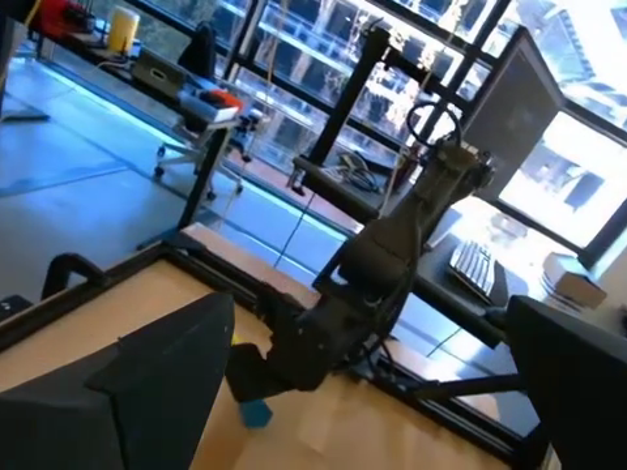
Question: Could you estimate how far the surface at (x=485, y=422) is from the camera?
A. 0.763 meters
B. 0.381 meters
Answer: A

Question: How far does the surface at (x=584, y=424) lie from the point of view of this shot?
A. 0.075 meters
B. 0.018 meters
C. 0.009 meters
D. 0.037 meters
Answer: A

Question: Looking from the camera, how much further away is the surface at (x=171, y=141) than the surface at (x=541, y=114)?
A. 1.552 meters
B. 2.483 meters
Answer: B

Question: How far is the surface at (x=8, y=287) from me, looking through this camera?
A. 1.728 meters
B. 3.742 meters
C. 2.543 meters
Answer: A

Question: Between the surface at (x=370, y=422) and the surface at (x=519, y=230), how much farther out is the latter?
A. 1.112 meters
B. 2.819 meters
C. 1.770 meters
Answer: B

Question: How much is the distance from the surface at (x=8, y=287) to the surface at (x=370, y=422)?
A. 1.689 meters
B. 1.134 meters
Answer: A

